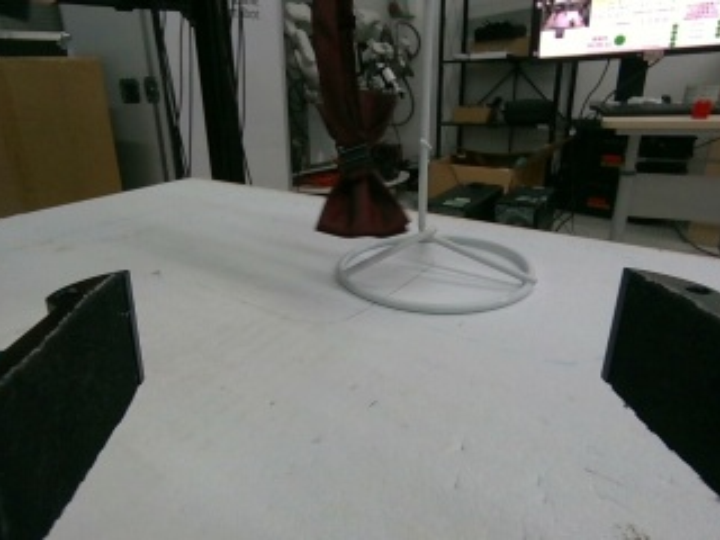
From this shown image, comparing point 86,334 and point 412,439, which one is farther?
point 412,439

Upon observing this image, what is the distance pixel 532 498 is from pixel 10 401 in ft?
0.522

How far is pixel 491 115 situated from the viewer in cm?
270.1

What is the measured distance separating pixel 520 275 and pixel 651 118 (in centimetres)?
126.9

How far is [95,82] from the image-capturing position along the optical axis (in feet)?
5.141

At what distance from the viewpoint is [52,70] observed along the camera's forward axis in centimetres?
141.7

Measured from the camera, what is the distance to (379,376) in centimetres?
23.1

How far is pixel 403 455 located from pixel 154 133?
180.1 cm

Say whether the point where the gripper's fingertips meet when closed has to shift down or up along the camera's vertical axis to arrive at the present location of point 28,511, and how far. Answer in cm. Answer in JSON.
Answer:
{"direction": "down", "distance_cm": 2.3}

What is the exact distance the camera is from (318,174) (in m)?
2.330

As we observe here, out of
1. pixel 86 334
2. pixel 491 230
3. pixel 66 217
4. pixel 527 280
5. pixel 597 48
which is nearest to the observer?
pixel 86 334

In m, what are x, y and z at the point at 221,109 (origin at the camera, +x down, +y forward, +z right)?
(-0.317, 0.943, -0.273)

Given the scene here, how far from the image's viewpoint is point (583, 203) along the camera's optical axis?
2527 millimetres

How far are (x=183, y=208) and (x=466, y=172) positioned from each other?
1834mm

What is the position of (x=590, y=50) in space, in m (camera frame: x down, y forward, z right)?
(-0.683, 1.576, 0.713)

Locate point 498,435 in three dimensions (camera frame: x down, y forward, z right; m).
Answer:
(0.064, 0.193, 0.053)

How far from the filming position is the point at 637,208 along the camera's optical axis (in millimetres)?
1746

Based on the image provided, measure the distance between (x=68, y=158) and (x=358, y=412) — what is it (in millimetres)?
1649

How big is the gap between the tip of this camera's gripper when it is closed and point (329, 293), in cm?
20.7

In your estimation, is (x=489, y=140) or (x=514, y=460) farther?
(x=489, y=140)

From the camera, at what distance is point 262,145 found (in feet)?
6.420

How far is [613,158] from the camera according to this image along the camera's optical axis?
2.432 m

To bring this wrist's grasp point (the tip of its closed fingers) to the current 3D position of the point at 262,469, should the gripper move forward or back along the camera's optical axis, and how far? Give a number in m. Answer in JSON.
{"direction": "forward", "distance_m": 0.063}

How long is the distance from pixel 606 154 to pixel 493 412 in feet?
8.465

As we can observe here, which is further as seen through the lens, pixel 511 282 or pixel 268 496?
pixel 511 282

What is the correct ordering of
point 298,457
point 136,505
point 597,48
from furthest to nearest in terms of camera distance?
point 597,48, point 298,457, point 136,505

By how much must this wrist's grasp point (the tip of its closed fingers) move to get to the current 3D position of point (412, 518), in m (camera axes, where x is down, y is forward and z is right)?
(0.072, 0.044, 0.017)
